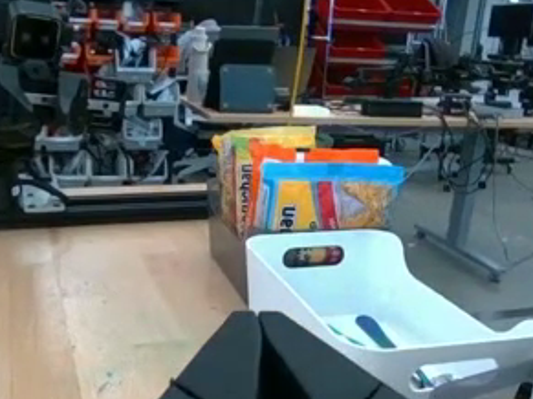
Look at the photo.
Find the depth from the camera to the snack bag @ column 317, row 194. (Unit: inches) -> It's 20 inches away.
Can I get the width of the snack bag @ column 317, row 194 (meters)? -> Somewhere near 0.06 meters.
